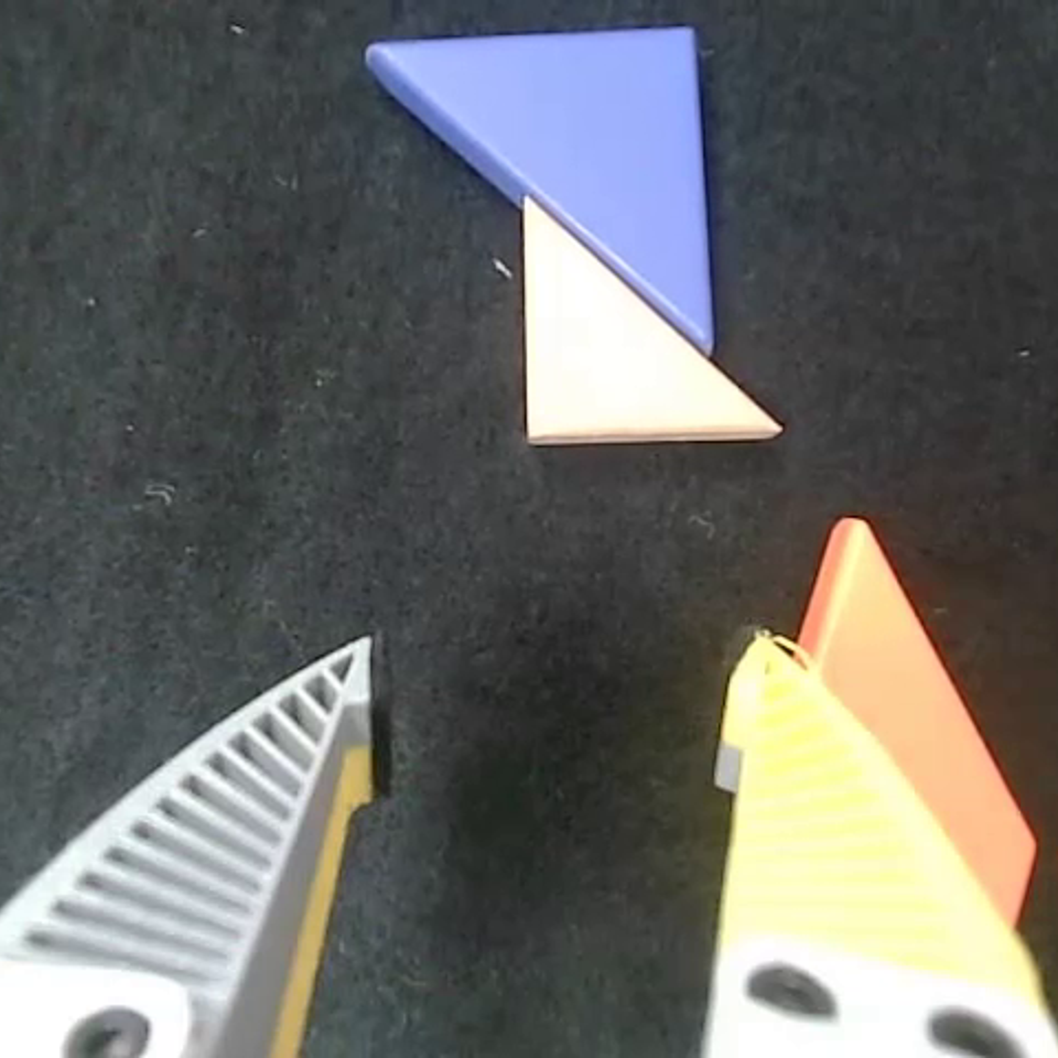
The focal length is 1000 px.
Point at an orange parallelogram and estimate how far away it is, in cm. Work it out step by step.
Pixel: (909, 686)
Opposite edges: (822, 560), (1015, 925)
Size in pixels = √((1015 − 822)² + (925 − 560)²) = 413 px
Real size ≈ 5.3 cm
Depth = focal length × real size / size in pixels = 1000 × 5.3 / 413 = 12.8 cm
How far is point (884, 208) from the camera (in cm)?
14.6
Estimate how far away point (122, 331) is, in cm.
15.3
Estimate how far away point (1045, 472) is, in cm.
14.1
